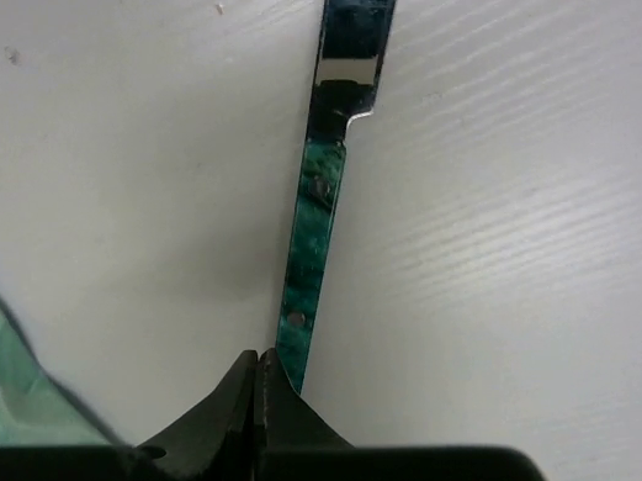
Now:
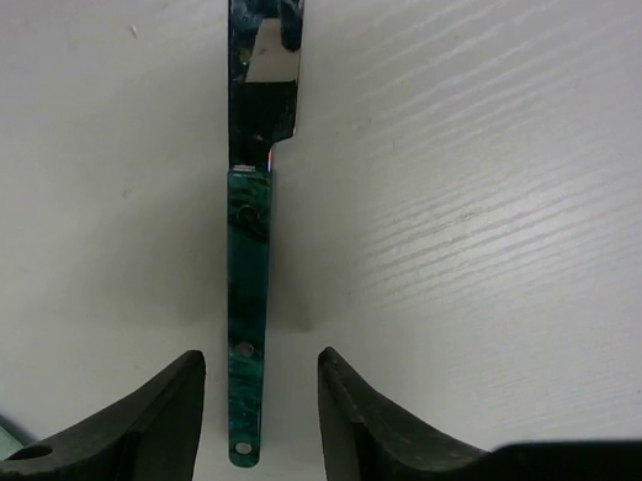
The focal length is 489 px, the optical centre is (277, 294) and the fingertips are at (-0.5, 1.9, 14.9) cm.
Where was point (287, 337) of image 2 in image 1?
[334, 312]
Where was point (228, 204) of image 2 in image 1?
[301, 175]
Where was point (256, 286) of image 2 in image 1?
[317, 257]
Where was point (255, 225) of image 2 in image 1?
[324, 197]
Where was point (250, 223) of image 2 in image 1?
[320, 195]
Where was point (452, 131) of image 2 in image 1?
[521, 106]
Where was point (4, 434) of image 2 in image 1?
[63, 401]
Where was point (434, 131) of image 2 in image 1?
[502, 106]
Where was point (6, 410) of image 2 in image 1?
[65, 378]
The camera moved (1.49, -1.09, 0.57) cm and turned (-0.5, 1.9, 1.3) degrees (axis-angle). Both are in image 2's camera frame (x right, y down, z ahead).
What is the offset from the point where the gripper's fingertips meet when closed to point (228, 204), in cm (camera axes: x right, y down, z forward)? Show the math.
In image 1: (301, 175)
Lens distortion: small
With the camera's turn undone = (301, 175) rotated by (0.5, -1.9, -1.3) degrees = (282, 170)
Shift in x = 282 - 228 = 54 px
Pixels from centre = 282 - 277 = 5 px
Depth = (focal length × move right - pixels from centre × move ahead) / shift = (489 × 1.49 - 5 × 0.57) / 54 = (728.61 - 2.85) / 54 = 725.76 / 54 = 13.4 cm
Right of the camera = (x - centre x) × depth / focal length = (228 - 277) × 13.4 / 489 = -1.3 cm
Down from the camera = (y - centre y) × depth / focal length = (204 - 294) × 13.4 / 489 = -2.5 cm
Offset = (right, down, depth) - fingertips = (-1.3, -2.5, 13.4) - (-0.5, 1.9, 14.9) = (-0.8, -4.4, -1.5) cm
If I closed now, would that point be between the fingertips? no
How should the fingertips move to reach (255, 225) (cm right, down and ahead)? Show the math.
In image 1: (324, 197)
Lens distortion: small
With the camera's turn undone = (324, 197) rotated by (0.5, -1.9, -1.3) degrees = (305, 192)
Shift in x = 305 - 255 = 50 px
Pixels from centre = 305 - 277 = 28 px
Depth = (focal length × move right - pixels from centre × move ahead) / shift = (489 × 1.49 - 28 × 0.57) / 50 = (728.61 - 15.96) / 50 = 712.65 / 50 = 14.3 cm
Right of the camera = (x - centre x) × depth / focal length = (255 - 277) × 14.3 / 489 = -0.6 cm
Down from the camera = (y - centre y) × depth / focal length = (225 - 294) × 14.3 / 489 = -2.0 cm
Offset = (right, down, depth) - fingertips = (-0.6, -2.0, 14.3) - (-0.5, 1.9, 14.9) = (-0.1, -3.9, -0.6) cm
If I closed now, would that point be between the fingertips? no
